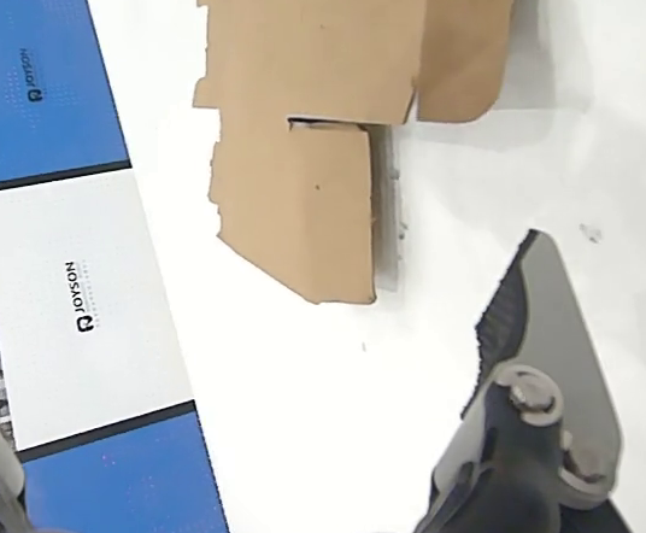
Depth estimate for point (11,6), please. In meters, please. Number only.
3.093
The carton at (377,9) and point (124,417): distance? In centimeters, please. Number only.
281.9
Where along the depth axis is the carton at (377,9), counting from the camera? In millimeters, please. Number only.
170
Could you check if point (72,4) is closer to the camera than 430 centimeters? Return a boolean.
True
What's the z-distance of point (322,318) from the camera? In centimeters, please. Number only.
29.9
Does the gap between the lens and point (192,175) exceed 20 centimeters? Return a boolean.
True
